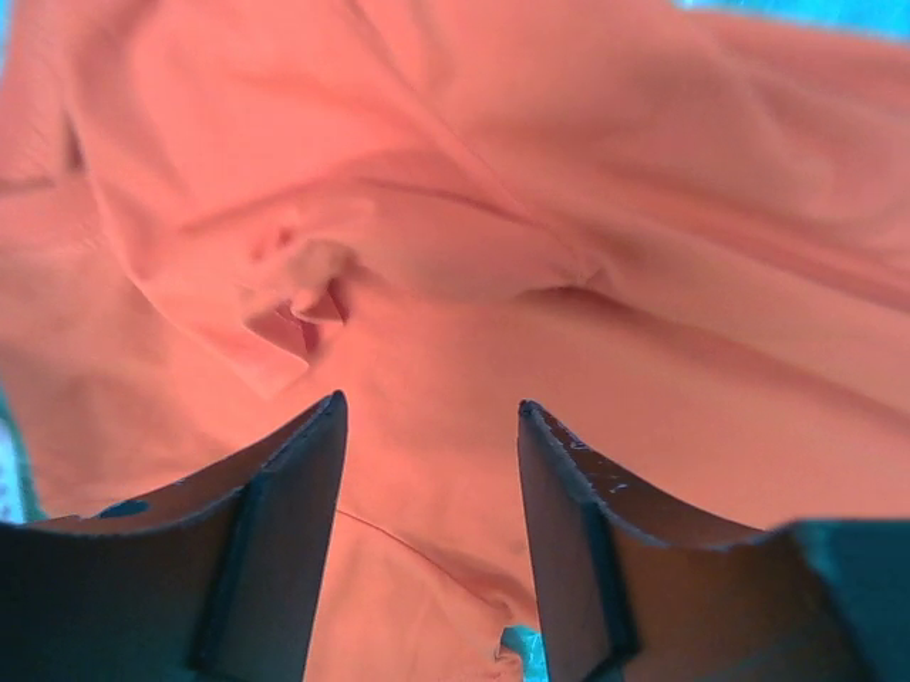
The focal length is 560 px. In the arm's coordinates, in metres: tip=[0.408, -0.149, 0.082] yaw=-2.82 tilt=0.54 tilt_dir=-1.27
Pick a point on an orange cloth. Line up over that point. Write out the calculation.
Orange cloth: at (620, 213)
Going straight down, the gripper lands at: (437, 328)
Offset right in the image ≈ 0.066 m
Offset up in the image ≈ 0.046 m
Image right, in the arm's axes = (cos(yaw), sin(yaw)) = (cos(-2.82), sin(-2.82)) = (-0.949, -0.316)
Image up, in the arm's axes = (-sin(yaw), cos(yaw)) = (0.316, -0.949)
Move = offset right * image right + offset up * image up = 0.066 * (-0.949, -0.316) + 0.046 * (0.316, -0.949) = (-0.048, -0.065) m
New position = tip + move = (0.408, -0.149) + (-0.048, -0.065) = (0.360, -0.214) m
Length of the move = sqrt((-0.048)^2 + (-0.065)^2) = 0.081 m
Lined up before moving (within 0.02 m)? 0.081 >= 0.02, so no
